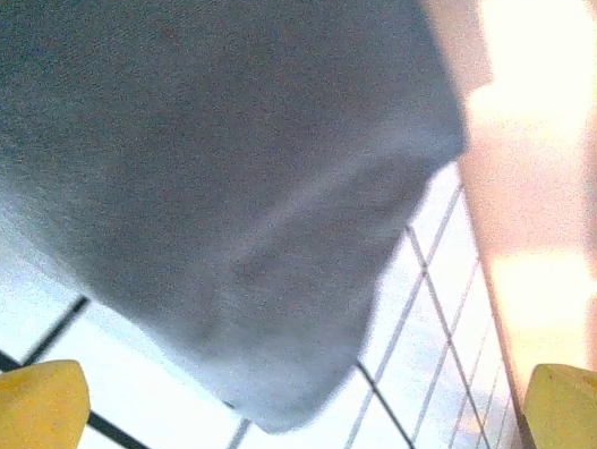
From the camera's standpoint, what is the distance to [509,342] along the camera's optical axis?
57.1 centimetres

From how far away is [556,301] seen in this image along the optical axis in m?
0.476

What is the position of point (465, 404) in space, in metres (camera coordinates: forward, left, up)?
(0.461, -0.172, -0.186)

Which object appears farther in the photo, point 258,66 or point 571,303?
point 571,303

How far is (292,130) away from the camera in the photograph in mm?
158

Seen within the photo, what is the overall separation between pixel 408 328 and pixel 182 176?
0.251m

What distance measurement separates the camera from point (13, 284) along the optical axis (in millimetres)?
120

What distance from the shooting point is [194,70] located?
127mm

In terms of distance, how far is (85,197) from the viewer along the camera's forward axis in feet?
0.349

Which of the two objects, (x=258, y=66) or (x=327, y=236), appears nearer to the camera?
(x=258, y=66)

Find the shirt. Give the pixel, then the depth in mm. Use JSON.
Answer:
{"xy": [202, 140], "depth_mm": 129}

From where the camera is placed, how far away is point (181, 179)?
0.405 ft

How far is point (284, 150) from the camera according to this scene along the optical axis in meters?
0.154

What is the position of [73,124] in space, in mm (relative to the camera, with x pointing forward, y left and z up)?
(104, 52, 23)

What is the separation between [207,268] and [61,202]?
44mm

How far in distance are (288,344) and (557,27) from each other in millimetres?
273

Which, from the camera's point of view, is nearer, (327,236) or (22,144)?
(22,144)

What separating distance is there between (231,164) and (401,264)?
202 mm
